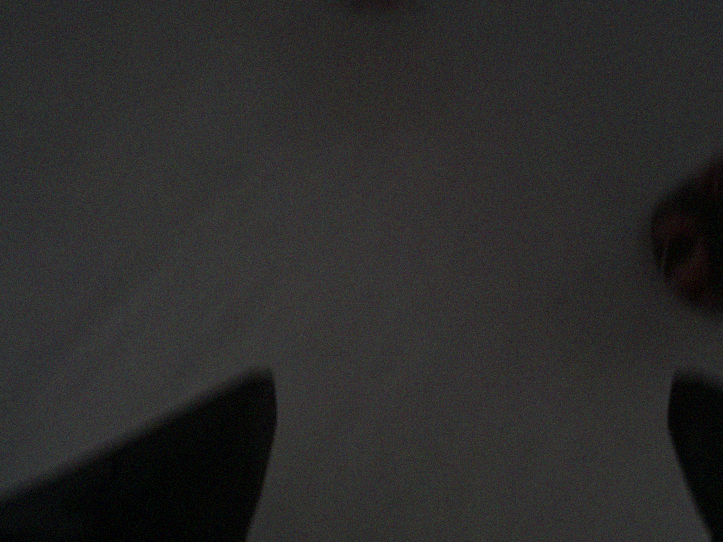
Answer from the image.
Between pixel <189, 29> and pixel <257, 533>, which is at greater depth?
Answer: Pixel <189, 29>
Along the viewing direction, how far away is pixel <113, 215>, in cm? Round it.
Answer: 23 cm
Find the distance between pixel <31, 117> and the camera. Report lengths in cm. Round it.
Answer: 24 cm
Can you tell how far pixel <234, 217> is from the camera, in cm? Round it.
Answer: 24 cm
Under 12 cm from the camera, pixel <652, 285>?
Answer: No
